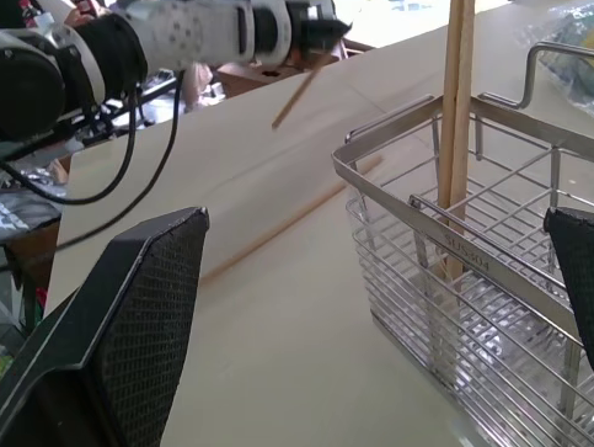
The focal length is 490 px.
Tell me how far into the scene the spot at pixel 372,259 sits, measured from the camera. Use inches. about 11.1 inches
quick q: the spot at pixel 145,65 under 20 inches from the cam? Write 1 for yes and 0 for no. 1
I'm trying to figure out if the spot at pixel 250,20 or the spot at pixel 555,85 is closer to the camera. Which? the spot at pixel 250,20
